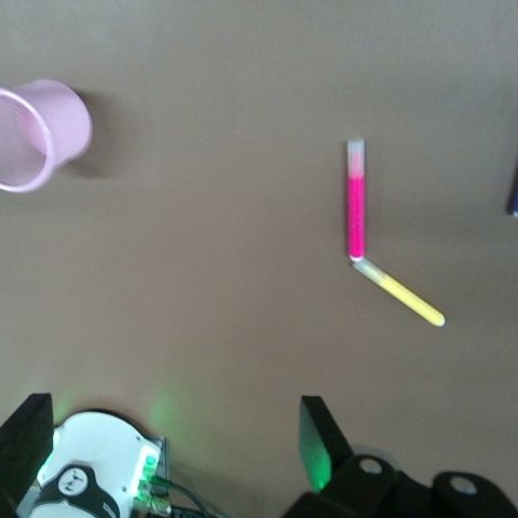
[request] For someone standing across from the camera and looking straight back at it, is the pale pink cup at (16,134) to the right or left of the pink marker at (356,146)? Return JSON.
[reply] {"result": "right"}
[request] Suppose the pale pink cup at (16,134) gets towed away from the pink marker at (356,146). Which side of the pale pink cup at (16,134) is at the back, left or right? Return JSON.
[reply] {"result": "right"}
